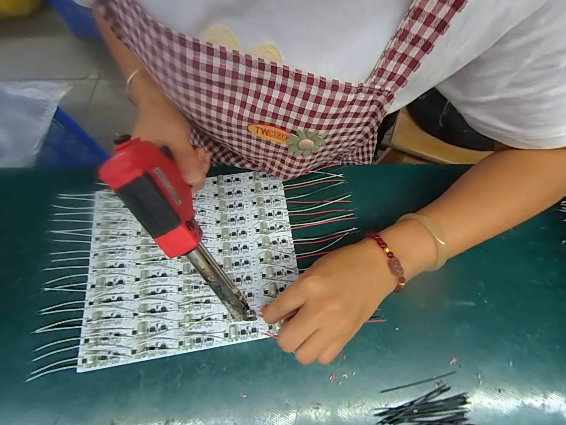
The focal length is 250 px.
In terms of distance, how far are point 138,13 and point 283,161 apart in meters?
0.170

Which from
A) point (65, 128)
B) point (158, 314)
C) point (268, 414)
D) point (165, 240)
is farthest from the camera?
point (65, 128)

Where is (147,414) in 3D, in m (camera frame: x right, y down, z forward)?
(-0.129, 0.192, 0.238)

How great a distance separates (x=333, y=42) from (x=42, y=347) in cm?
38.3

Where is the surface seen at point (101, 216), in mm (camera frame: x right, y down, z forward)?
(-218, 5, 299)

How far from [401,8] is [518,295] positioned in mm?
328

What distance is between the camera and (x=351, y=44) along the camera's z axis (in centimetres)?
18.1

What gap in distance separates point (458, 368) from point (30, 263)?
1.583 feet

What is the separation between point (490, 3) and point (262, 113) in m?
0.169

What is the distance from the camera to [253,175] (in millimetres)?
328

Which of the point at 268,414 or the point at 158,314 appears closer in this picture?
the point at 268,414

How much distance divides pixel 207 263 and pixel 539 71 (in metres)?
0.305

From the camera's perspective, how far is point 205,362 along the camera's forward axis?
10.04 inches

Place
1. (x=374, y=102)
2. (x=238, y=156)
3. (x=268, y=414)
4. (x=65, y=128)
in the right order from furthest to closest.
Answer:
(x=65, y=128), (x=238, y=156), (x=268, y=414), (x=374, y=102)

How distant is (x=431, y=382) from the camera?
256 millimetres

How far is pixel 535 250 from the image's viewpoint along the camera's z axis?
31.3 cm

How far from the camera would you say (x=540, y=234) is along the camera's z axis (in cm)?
31.8

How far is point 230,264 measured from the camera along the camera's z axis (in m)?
0.289

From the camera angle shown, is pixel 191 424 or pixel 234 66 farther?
pixel 191 424

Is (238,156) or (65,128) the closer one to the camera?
(238,156)

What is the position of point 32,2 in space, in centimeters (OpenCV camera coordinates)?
(-136.0, -114.1, 135.8)

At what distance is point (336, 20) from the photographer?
6.79 inches

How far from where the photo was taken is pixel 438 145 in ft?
2.049
